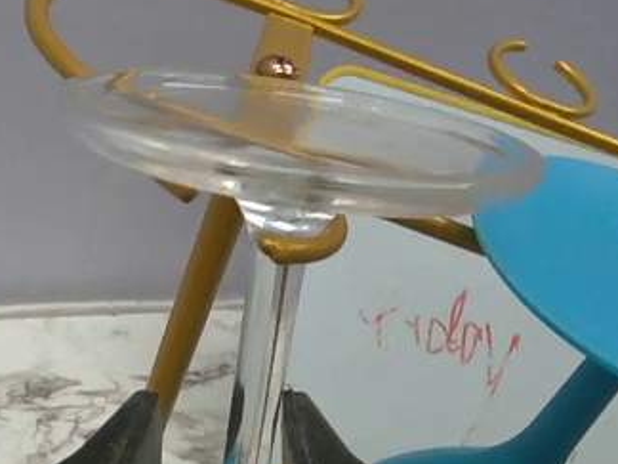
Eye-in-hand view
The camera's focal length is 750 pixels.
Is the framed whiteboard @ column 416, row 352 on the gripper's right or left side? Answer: Right
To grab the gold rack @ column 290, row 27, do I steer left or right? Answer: Right
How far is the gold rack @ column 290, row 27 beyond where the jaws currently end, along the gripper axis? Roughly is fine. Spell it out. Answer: Four inches
